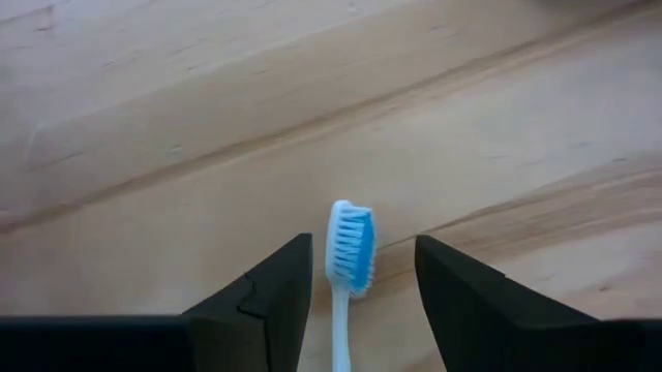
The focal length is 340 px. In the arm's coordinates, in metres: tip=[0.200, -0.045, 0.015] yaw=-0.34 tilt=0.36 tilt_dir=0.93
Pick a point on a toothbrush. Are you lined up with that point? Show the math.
Toothbrush: pixel (350, 236)
Spot straight below the gripper: (364, 246)
Offset right in the picture ≈ -0.004 m
Offset up in the picture ≈ 0.004 m
Picture right, in the arm's axes = (cos(yaw), sin(yaw)) = (cos(-0.34), sin(-0.34)) = (0.943, -0.333)
Picture up, in the arm's axes = (-sin(yaw), cos(yaw)) = (0.333, 0.943)
Move = offset right × picture right + offset up × picture up = -0.004 × (0.943, -0.333) + 0.004 × (0.333, 0.943) = (-0.002, 0.005) m
New position = tip + move = (0.200, -0.045) + (-0.002, 0.005) = (0.198, -0.040) m
Distance to move = √((-0.002)² + 0.005²) = 0.005 m
Lined up (within 0.02 m)? 0.005 < 0.02, so yes
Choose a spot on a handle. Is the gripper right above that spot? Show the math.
Handle: pixel (341, 293)
Spot straight below the gripper: (364, 246)
Offset right in the picture ≈ -0.006 m
Offset up in the picture ≈ -0.019 m
Picture right, in the arm's axes = (cos(yaw), sin(yaw)) = (cos(-0.34), sin(-0.34)) = (0.943, -0.333)
Picture up, in the arm's axes = (-sin(yaw), cos(yaw)) = (0.333, 0.943)
Move = offset right × picture right + offset up × picture up = -0.006 × (0.943, -0.333) + (-0.019) × (0.333, 0.943) = (-0.012, -0.016) m
New position = tip + move = (0.200, -0.045) + (-0.012, -0.016) = (0.188, -0.061) m
Distance to move = √((-0.012)² + (-0.016)²) = 0.02000 m
Lined up (within 0.02 m)? 0.02000 ≥ 0.02, so no
